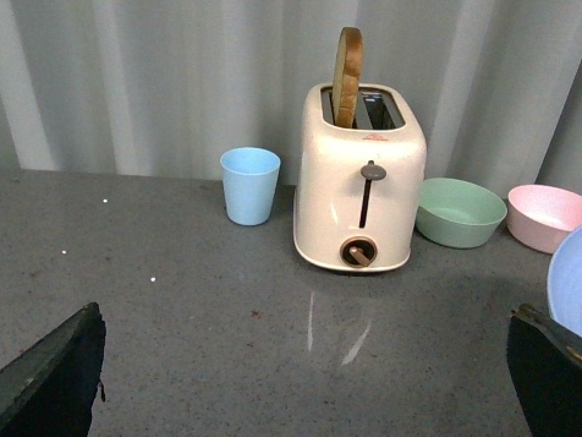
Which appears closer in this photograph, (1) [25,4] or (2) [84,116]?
(1) [25,4]

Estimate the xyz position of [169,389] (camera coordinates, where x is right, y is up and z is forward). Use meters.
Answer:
(-0.104, -0.146, 0.410)

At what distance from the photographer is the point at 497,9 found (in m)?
0.62

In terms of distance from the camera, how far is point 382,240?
529 mm

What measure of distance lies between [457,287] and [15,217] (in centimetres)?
56.3

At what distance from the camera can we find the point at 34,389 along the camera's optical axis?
0.07 meters

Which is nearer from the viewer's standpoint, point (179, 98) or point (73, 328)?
point (73, 328)

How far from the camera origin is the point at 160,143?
0.74 meters

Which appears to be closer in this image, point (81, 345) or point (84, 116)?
point (81, 345)

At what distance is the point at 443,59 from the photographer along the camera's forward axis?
64.4 cm

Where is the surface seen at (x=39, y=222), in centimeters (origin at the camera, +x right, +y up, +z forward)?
(-32.9, -0.5, 61.6)

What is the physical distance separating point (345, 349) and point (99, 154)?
0.51 m

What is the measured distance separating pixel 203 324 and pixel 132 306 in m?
0.08

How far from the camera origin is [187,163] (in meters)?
0.76

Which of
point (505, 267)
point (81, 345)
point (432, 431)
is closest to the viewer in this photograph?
point (81, 345)

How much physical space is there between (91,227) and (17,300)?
14.9cm

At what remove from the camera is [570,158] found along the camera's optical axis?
2.358 feet

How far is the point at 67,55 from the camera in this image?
2.214ft

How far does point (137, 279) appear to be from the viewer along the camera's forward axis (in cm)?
53.0

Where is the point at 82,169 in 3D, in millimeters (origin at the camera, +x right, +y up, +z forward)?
(-338, 79, 769)

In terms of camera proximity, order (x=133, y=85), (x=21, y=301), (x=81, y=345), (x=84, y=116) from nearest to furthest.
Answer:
1. (x=81, y=345)
2. (x=21, y=301)
3. (x=133, y=85)
4. (x=84, y=116)

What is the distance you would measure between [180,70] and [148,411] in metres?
0.47

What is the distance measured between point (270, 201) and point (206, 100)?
17.8 centimetres
